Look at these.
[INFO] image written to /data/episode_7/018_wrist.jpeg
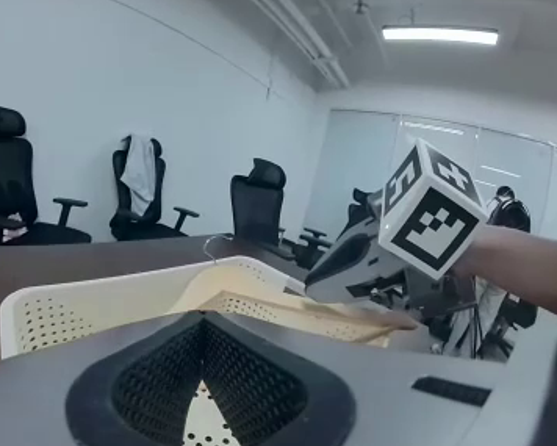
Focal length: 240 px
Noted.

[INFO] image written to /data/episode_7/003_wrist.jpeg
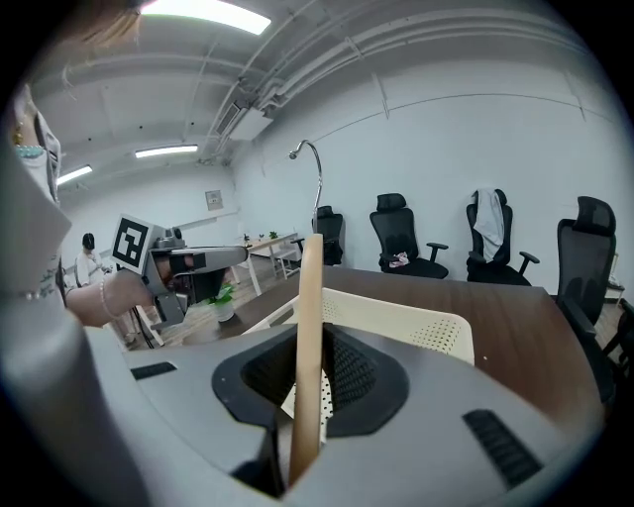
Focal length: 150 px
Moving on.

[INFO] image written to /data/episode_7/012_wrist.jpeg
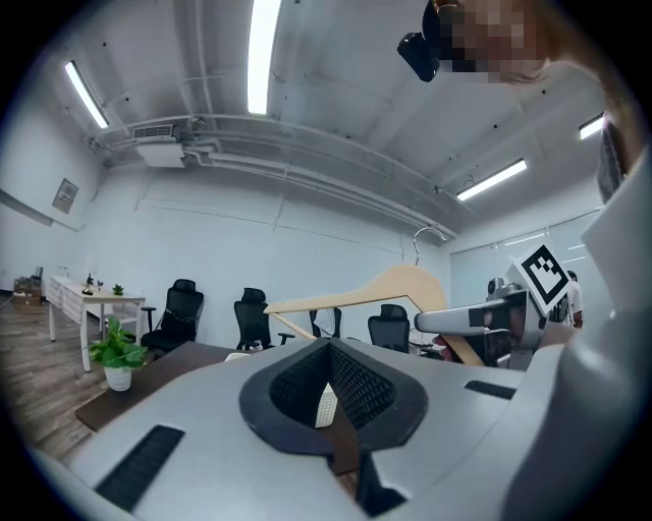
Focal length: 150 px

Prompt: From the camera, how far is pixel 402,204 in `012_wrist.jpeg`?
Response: It's about 3.02m away.

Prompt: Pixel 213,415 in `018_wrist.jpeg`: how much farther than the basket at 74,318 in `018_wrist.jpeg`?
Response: 0.07m.

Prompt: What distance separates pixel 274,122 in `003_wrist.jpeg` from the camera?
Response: About 2.36m.

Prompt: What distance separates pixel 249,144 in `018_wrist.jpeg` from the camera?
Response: Looks like 2.68m.

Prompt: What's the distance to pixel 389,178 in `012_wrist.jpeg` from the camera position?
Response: It's 2.45m away.

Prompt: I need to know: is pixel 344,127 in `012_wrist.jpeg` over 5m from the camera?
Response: no

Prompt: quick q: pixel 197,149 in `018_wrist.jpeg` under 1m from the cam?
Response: no

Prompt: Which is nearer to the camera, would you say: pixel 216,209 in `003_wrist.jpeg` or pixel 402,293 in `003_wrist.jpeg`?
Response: That would be pixel 402,293 in `003_wrist.jpeg`.

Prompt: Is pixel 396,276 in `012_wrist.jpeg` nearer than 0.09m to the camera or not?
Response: no

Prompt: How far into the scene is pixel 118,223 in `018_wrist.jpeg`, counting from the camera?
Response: Approximately 1.36m.

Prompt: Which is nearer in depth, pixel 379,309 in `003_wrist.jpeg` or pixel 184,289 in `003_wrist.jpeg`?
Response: Pixel 184,289 in `003_wrist.jpeg` is nearer.

